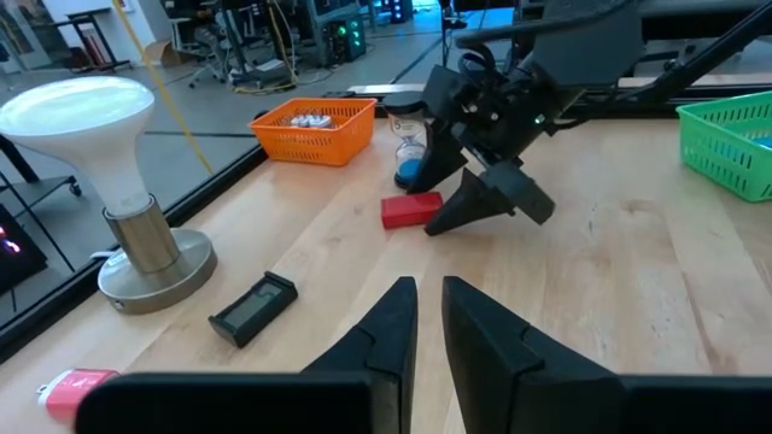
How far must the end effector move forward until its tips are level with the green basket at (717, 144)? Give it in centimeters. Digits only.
25.9
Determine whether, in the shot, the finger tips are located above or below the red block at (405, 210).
below
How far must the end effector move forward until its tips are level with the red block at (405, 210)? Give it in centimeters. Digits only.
26.5
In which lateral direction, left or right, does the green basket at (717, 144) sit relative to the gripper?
right
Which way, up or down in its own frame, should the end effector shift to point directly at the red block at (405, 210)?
down
